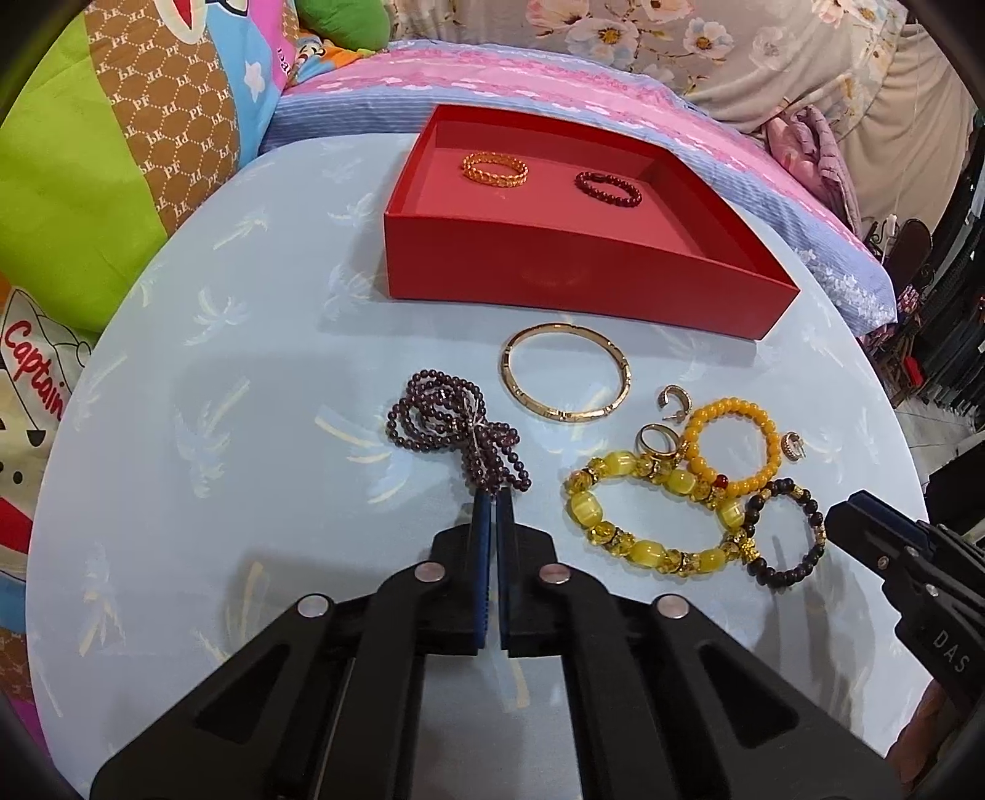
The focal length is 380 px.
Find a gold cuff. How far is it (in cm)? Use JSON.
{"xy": [590, 334], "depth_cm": 18.5}
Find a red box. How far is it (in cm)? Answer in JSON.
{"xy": [675, 260], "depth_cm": 16.0}
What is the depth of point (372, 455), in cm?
13.8
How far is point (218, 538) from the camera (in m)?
0.107
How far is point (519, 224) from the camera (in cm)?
14.7
